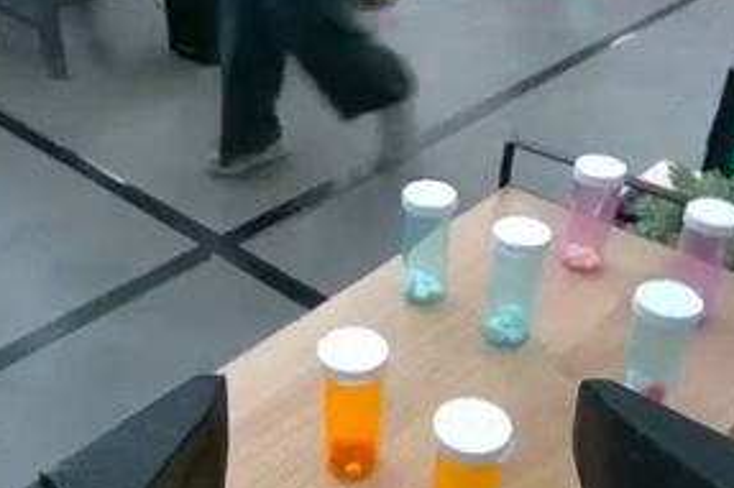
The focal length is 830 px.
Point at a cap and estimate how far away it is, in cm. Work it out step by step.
Pixel: (351, 348)
Endpoints: (318, 355), (387, 355)
Size in pixels = 387 − 318 = 69 px
Physical size ≈ 2.6 cm
Depth = focal length × physical size ÷ size in pixels = 830 × 2.6 ÷ 69 = 31.3 cm
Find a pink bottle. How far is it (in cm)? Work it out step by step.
Pixel: (602, 169)
Endpoints: (587, 272), (601, 156)
Size in pixels = √((601 − 587)² + (272 − 156)²) = 117 px
Physical size ≈ 6.5 cm
Depth = focal length × physical size ÷ size in pixels = 830 × 6.5 ÷ 117 = 46.1 cm
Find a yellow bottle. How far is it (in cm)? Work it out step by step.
Pixel: (471, 422)
Endpoints: (437, 480), (500, 482)
Size in pixels = √((500 − 437)² + (482 − 480)²) = 63 px
Physical size ≈ 2.2 cm
Depth = focal length × physical size ÷ size in pixels = 830 × 2.2 ÷ 63 = 29.0 cm
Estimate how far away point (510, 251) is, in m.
0.383
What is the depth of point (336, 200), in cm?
247.1
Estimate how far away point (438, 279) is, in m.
0.441
